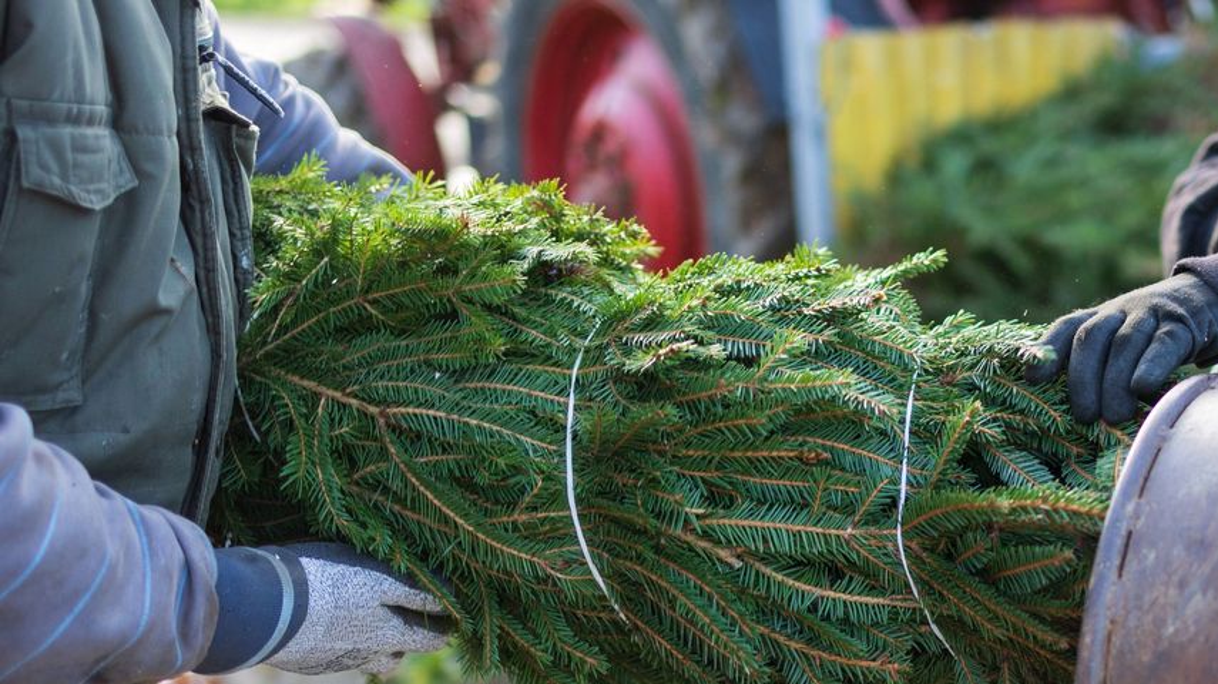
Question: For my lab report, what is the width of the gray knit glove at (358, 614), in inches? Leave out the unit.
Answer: 4.3

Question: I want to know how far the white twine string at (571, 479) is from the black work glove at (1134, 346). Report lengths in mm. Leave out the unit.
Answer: 544

